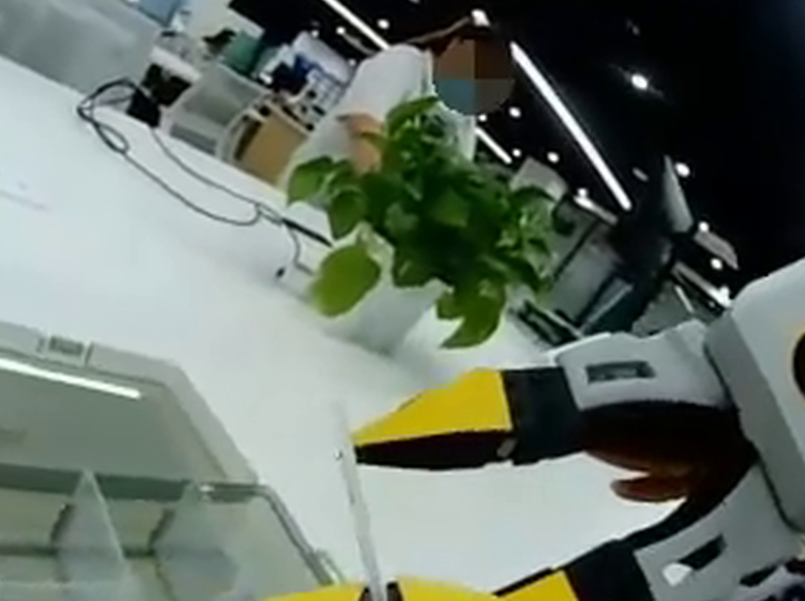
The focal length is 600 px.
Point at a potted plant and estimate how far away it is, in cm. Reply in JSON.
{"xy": [433, 229], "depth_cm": 70.9}
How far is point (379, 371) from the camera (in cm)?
72.8
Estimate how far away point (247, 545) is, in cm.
28.6
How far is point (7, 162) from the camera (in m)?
0.517
